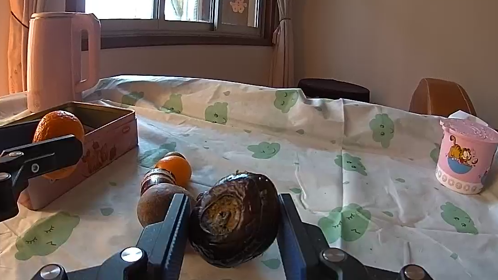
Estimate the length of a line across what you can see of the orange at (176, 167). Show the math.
Actual size ≈ 3.5 cm
Opposite edges: (163, 157), (189, 178)
Size in the image = √((189 − 163)² + (178 − 157)²) = 33 px
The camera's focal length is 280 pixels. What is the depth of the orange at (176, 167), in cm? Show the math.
Depth = focal length × actual size ÷ size in the image = 280 × 3.5 ÷ 33 = 29.7 cm
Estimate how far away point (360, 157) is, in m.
0.38
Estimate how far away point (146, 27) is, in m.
1.50
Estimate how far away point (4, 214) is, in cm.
8.4
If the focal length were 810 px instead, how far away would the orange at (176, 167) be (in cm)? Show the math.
Depth = focal length × actual size ÷ size in the image = 810 × 3.5 ÷ 33 = 85.9 cm
